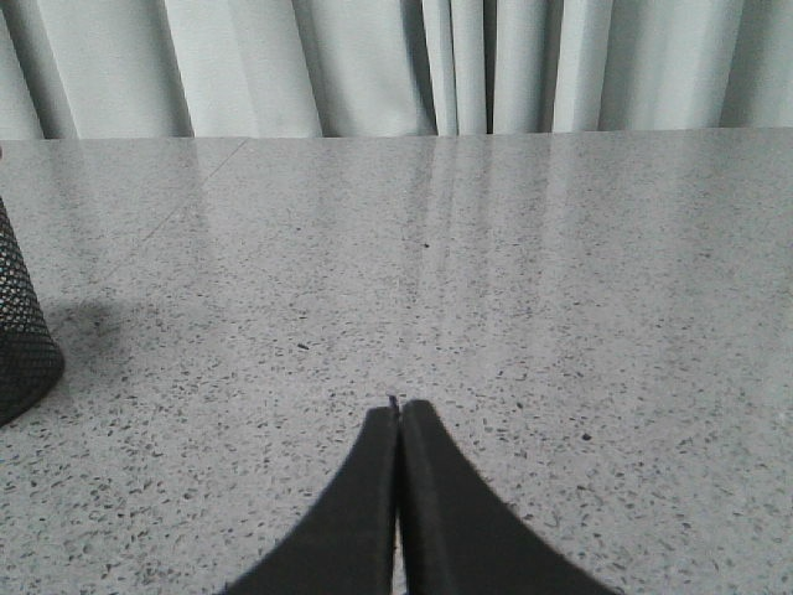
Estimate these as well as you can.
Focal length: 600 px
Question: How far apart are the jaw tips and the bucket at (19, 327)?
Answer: 7.7 in

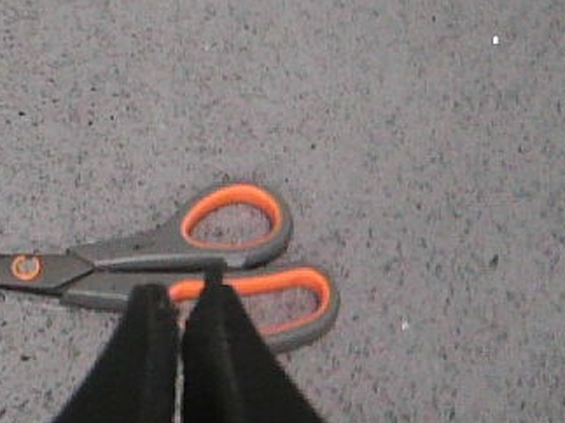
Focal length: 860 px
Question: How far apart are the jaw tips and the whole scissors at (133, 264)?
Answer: 8.6 in

